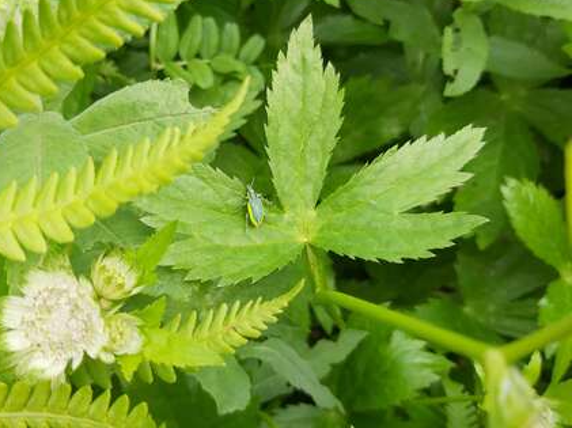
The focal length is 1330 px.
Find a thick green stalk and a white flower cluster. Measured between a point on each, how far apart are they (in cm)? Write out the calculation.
Thick green stalk: pixel (409, 325), depth ~ 32.5 cm
White flower cluster: pixel (61, 326), depth ~ 32.2 cm
Difference across the image ~ 8.4 cm
Depth difference = 32.5 - 32.2 = 0.3 cm
Straight-line distance = sqrt(difference across the image**2 + depth difference**2) = sqrt(8.4**2 + 0.3**2) = 8.4 cm
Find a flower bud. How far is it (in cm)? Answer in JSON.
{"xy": [114, 277], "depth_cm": 33.1}
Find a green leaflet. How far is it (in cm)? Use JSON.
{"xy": [302, 122], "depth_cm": 40.6}
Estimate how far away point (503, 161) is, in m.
0.520
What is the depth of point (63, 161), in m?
0.355
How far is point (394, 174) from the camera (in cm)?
40.1
